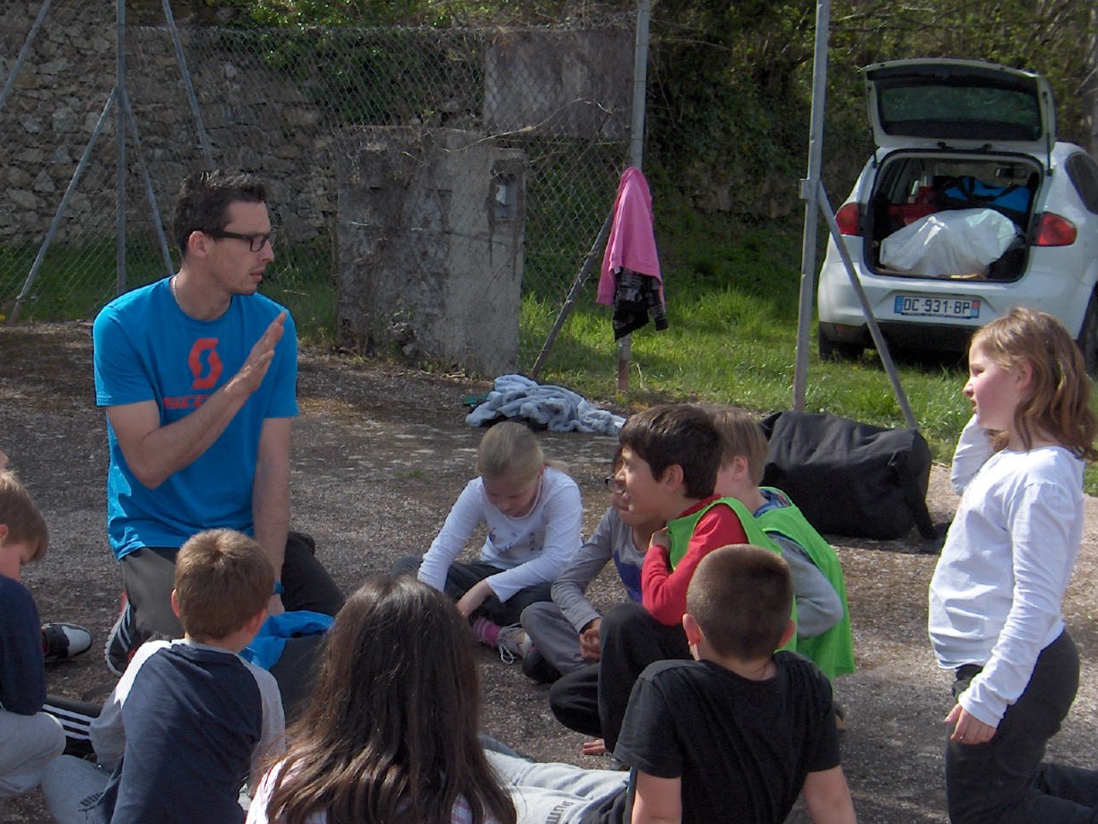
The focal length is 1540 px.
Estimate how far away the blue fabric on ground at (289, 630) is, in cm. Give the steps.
Edges: (249, 662), (322, 613)
Actual span ≈ 22.2 cm
Apparent span = √((322 − 249)² + (662 − 613)²) = 88 px
Distance from the camera = focal length × actual span ÷ apparent span = 1540 × 22.2 ÷ 88 = 388.5 cm
